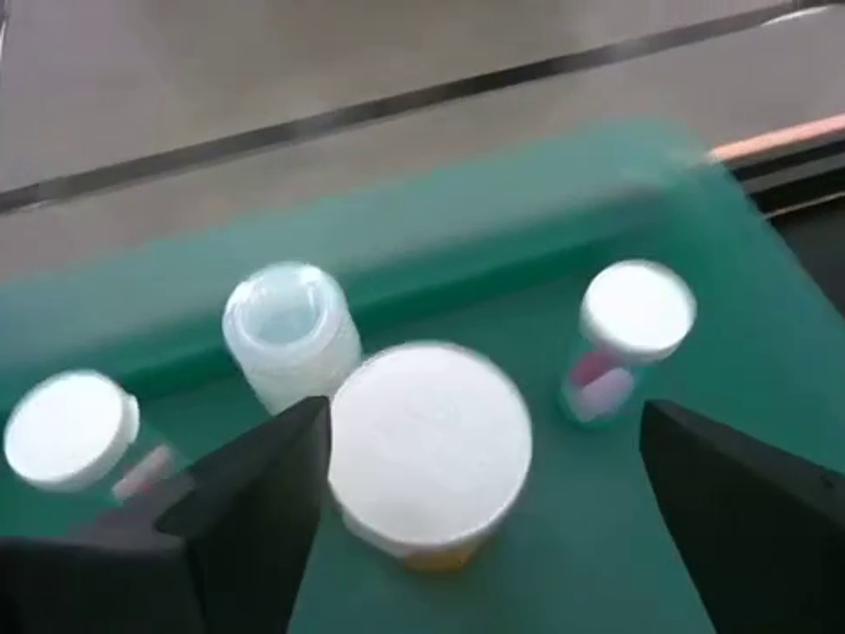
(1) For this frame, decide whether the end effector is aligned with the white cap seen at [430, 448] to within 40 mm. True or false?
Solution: True
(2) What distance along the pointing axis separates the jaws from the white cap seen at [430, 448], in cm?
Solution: Approx. 1.2 cm.
